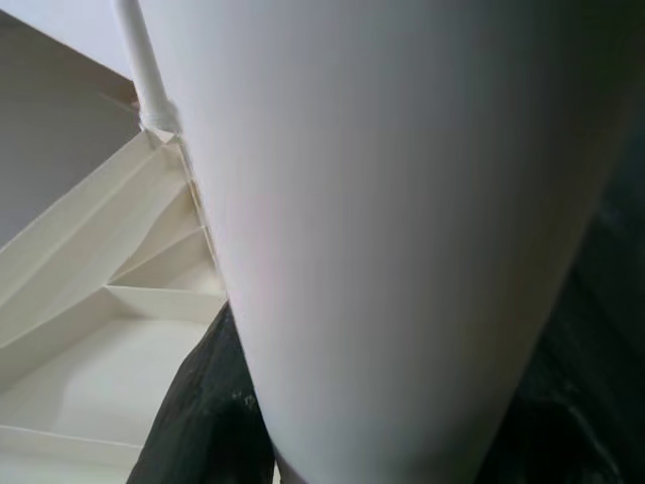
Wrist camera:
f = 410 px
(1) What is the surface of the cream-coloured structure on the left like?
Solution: It has raised straight ridges that divide it into shallow, angular sections.
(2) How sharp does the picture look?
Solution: Rather soft and blurry
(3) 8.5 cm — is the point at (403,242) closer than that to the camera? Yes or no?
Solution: yes
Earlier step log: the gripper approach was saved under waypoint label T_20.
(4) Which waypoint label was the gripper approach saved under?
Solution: T_20
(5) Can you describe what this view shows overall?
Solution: A large, smooth, pale object that narrows toward the bottom fills the middle of the view, very close to the camera. To the left are cream-coloured panels with raised ridges and a white rod, with a grey area beyond them. Dark shapes sit at the lower edge and along the right side.
